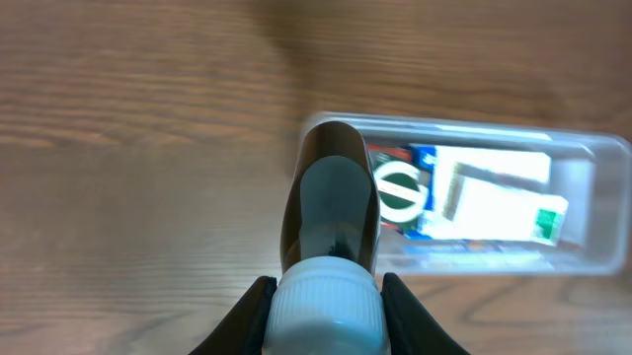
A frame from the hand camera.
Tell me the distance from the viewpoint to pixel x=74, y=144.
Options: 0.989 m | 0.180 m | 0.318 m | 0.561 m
0.318 m
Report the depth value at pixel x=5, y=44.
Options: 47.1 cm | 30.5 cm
30.5 cm
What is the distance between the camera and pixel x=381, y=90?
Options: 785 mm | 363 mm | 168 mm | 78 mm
363 mm
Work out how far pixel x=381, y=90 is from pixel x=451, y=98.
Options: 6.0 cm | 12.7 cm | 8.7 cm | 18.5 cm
8.7 cm
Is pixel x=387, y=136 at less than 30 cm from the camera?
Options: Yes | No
No
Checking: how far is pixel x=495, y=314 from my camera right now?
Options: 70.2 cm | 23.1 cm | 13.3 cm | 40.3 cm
40.3 cm
